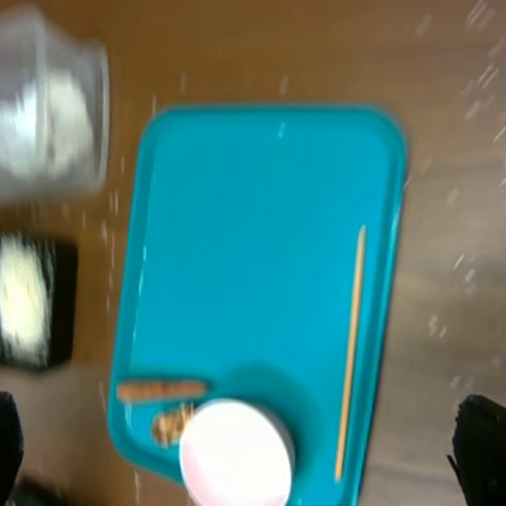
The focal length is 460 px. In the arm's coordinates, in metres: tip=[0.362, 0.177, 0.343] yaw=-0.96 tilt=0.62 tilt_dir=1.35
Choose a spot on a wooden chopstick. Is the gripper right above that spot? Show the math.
Wooden chopstick: pixel (360, 246)
Going straight down, the gripper lands at: (406, 296)
Gap right in the picture ≈ -0.040 m
Gap up in the picture ≈ 0.045 m
Picture right, in the arm's axes = (cos(yaw), sin(yaw)) = (cos(-0.96), sin(-0.96)) = (0.574, -0.819)
Picture up, in the arm's axes = (-sin(yaw), cos(yaw)) = (0.819, 0.574)
Move = gap right * picture right + gap up * picture up = -0.040 * (0.574, -0.819) + 0.045 * (0.819, 0.574) = (0.014, 0.059) m
Target = tip + move = (0.362, 0.177) + (0.014, 0.059) = (0.376, 0.236) m
Distance to move = sqrt(0.014^2 + 0.059^2) = 0.061 m
Lined up (within 0.02 m)? 0.061 >= 0.02, so no
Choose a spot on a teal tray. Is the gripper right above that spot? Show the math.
Teal tray: pixel (263, 182)
Going straight down, the gripper lands at: (406, 296)
Gap right in the picture ≈ -0.141 m
Gap up in the picture ≈ 0.114 m
Picture right, in the arm's axes = (cos(yaw), sin(yaw)) = (cos(-0.96), sin(-0.96)) = (0.574, -0.819)
Picture up, in the arm's axes = (-sin(yaw), cos(yaw)) = (0.819, 0.574)
Move = gap right * picture right + gap up * picture up = -0.141 * (0.574, -0.819) + 0.114 * (0.819, 0.574) = (0.012, 0.181) m
Target = tip + move = (0.362, 0.177) + (0.012, 0.181) = (0.374, 0.358) m
Distance to move = sqrt(0.012^2 + 0.181^2) = 0.181 m
Lined up (within 0.02 m)? 0.181 >= 0.02, so no
